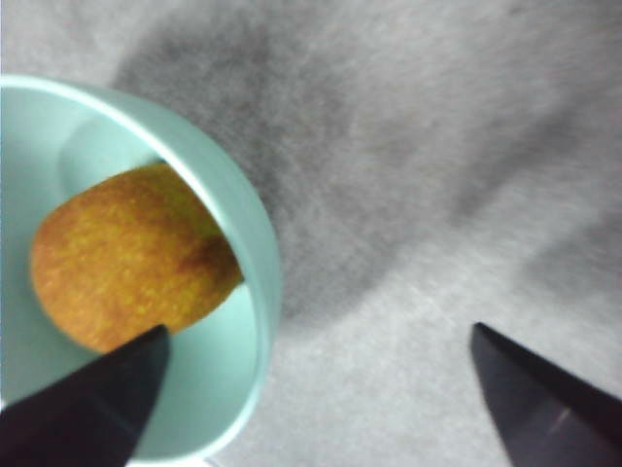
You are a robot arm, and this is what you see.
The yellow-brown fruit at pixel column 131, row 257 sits 59 mm from the gripper's fingertips.
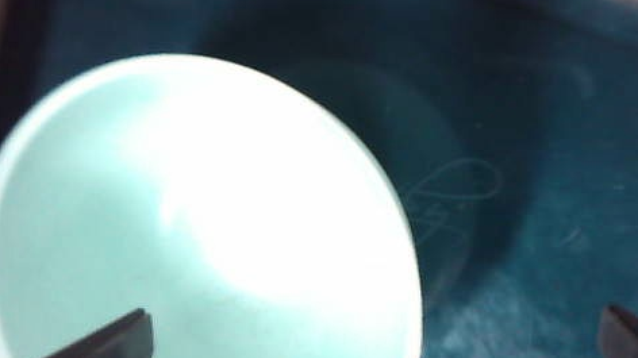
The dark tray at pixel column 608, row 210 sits 88 mm from the gripper's fingertips.
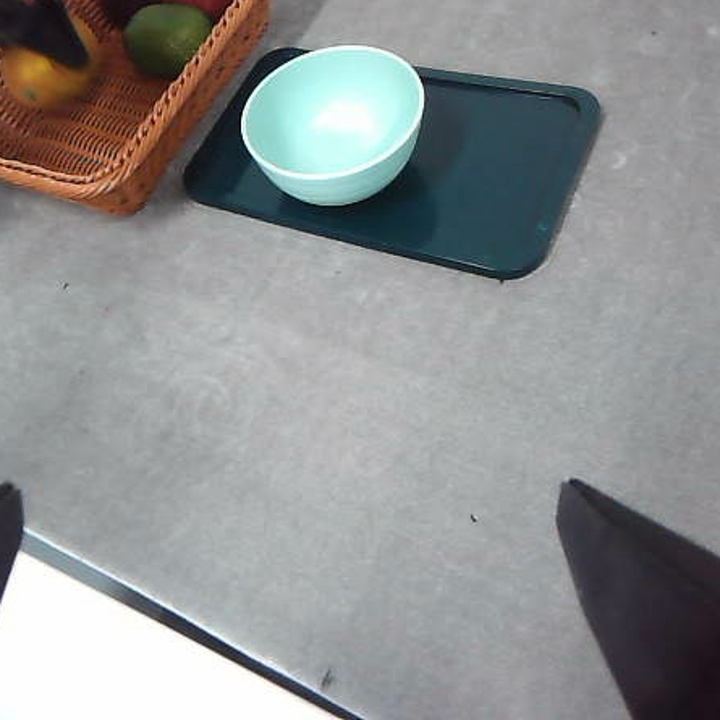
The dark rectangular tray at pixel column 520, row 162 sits 421 mm from the gripper's fingertips.
